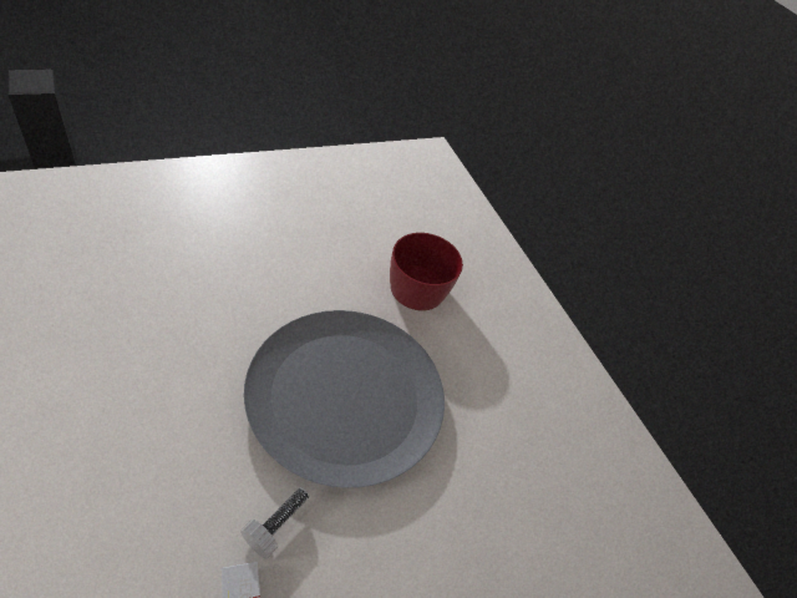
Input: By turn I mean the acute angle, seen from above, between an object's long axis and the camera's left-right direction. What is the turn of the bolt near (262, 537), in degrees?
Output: 52
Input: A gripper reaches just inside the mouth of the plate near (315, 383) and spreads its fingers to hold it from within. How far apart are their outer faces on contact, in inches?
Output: 9.6
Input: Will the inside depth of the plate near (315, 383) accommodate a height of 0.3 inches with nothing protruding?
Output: yes
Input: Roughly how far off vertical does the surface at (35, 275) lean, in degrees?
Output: 90
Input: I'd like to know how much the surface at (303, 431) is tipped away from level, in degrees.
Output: 0
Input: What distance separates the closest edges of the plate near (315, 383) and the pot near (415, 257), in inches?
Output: 1.9
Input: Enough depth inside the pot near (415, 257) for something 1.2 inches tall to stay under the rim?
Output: yes
